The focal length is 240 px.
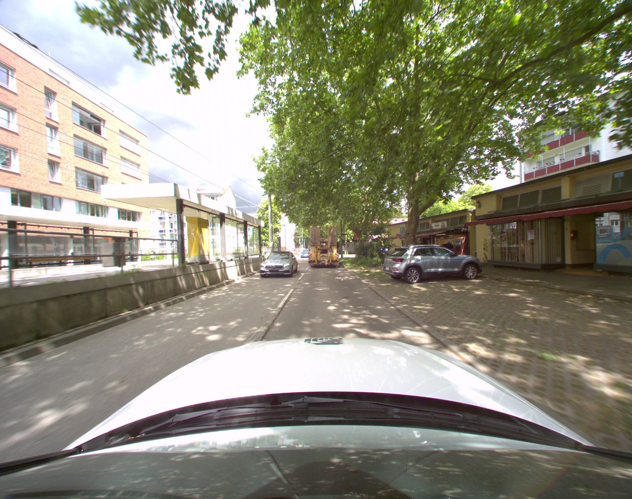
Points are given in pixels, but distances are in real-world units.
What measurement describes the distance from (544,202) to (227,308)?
43.0ft

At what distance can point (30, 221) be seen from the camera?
11334 millimetres

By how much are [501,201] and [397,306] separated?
1135 centimetres

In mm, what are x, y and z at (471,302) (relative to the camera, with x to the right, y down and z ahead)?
(4058, 1427, 6357)

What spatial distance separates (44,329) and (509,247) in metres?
16.4

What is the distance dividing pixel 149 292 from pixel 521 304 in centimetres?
957

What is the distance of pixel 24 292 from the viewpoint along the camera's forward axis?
3718 mm

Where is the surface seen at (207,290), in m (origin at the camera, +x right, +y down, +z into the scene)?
(-4.23, 1.55, 8.82)

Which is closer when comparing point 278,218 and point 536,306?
point 536,306

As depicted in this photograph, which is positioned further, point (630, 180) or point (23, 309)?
point (630, 180)

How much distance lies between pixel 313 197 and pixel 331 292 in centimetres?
511

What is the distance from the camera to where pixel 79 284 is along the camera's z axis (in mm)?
4536

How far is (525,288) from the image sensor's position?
25.2 ft

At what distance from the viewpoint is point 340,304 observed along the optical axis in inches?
265

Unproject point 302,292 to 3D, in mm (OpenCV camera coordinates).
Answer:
(-665, 1616, 8757)

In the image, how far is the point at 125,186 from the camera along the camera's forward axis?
24.8 feet

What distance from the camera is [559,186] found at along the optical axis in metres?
10.5

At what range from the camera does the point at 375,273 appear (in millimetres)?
14288

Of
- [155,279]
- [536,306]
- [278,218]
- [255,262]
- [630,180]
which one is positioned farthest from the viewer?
[278,218]

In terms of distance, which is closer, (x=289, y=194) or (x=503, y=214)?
(x=289, y=194)

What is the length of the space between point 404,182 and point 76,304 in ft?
24.2

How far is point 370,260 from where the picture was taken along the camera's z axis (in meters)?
18.8

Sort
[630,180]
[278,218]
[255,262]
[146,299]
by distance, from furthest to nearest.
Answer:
[278,218] > [255,262] > [630,180] > [146,299]
